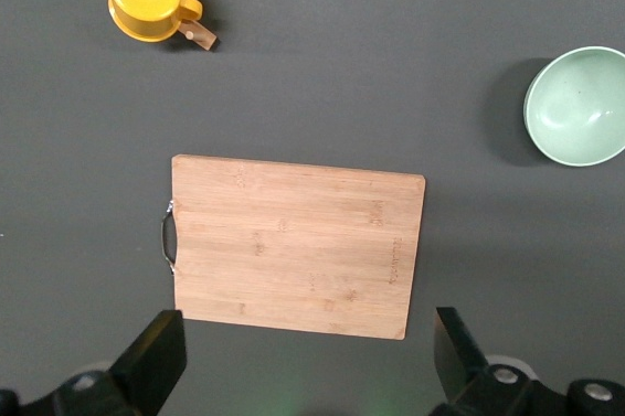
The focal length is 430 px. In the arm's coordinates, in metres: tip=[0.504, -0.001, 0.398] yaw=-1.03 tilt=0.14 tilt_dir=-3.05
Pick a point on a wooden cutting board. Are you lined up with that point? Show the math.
Wooden cutting board: pixel (288, 246)
Where the gripper would land: (348, 157)
Gap right in the image ≈ -0.082 m
Gap up in the image ≈ -0.120 m
Image right, in the arm's axes = (cos(yaw), sin(yaw)) = (cos(-1.03), sin(-1.03)) = (0.515, -0.857)
Image up, in the arm's axes = (-sin(yaw), cos(yaw)) = (0.857, 0.515)
Move = gap right × image right + gap up × image up = -0.082 × (0.515, -0.857) + (-0.120) × (0.857, 0.515) = (-0.145, 0.008) m
Target = tip + move = (0.504, -0.001) + (-0.145, 0.008) = (0.359, 0.007) m
Distance to move = √((-0.145)² + 0.008²) = 0.145 m
Lined up (within 0.02 m)? 0.145 ≥ 0.02, so no
